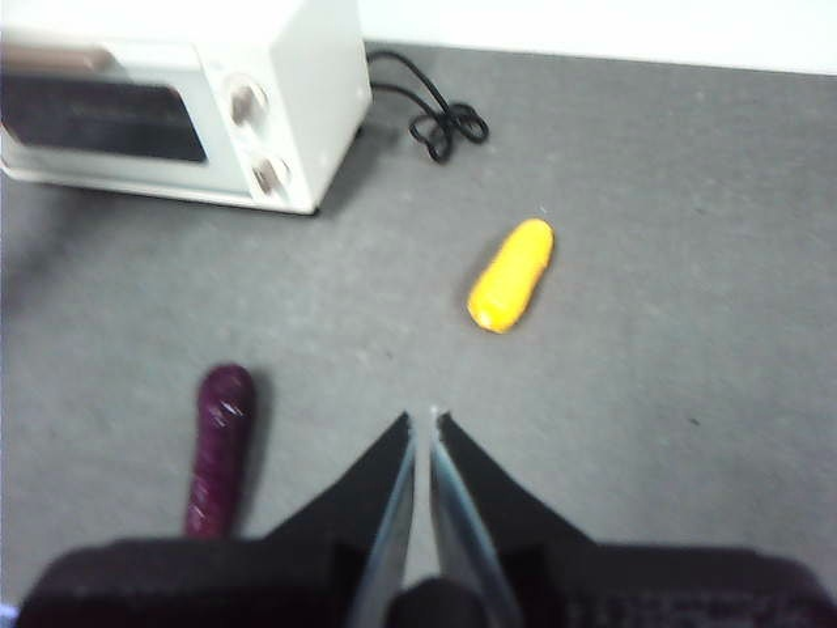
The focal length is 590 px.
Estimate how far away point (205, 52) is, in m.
0.46
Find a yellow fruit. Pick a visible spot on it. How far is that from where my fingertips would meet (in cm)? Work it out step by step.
Where the fingertips would meet: at (428, 425), depth ≈ 13.4 cm
Yellow fruit: at (501, 293), depth ≈ 49.3 cm
Ahead = object depth − fingertip depth = 49.3 − 13.4 = 35.9 cm
Right of the fingertips ≈ 6.1 cm
Down from the fingertips ≈ -4.1 cm
Distance = √(ahead² + right² + down²) = √(35.9² + 6.1² + (-4.1)²) = 36.6 cm
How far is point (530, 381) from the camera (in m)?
0.48
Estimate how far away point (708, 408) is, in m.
0.46
